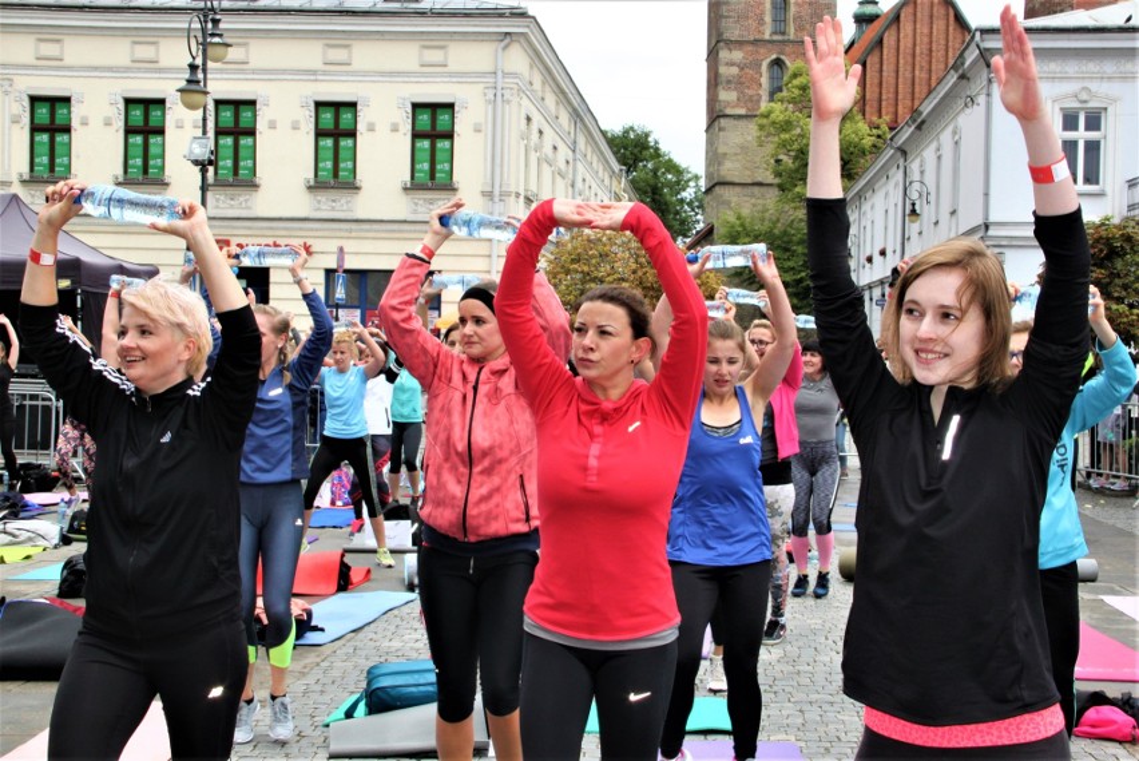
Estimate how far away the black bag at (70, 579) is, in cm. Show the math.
Endpoints: (77, 554), (69, 599)
Real span ≈ 34.8 cm
Apparent span = √((77 - 69)² + (599 - 554)²) = 46 px
Focal length ≈ 1150 px
Depth = focal length × real span / apparent span = 1150 × 34.8 / 46 = 870.0 cm
